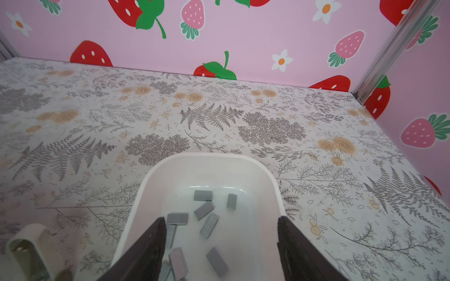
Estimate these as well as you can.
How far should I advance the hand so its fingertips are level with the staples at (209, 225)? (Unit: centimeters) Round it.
Still 8 cm.
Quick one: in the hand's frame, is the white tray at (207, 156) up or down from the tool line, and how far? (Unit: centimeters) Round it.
Move the gripper 3 cm down.
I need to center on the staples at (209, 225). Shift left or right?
Left, as far as I can tell.
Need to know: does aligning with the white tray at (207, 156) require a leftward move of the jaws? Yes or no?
yes
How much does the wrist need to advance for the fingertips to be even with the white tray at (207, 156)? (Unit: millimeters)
Close to 122 mm.
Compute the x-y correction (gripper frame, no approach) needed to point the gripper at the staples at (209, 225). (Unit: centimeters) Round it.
Shift 2 cm left and 11 cm down.
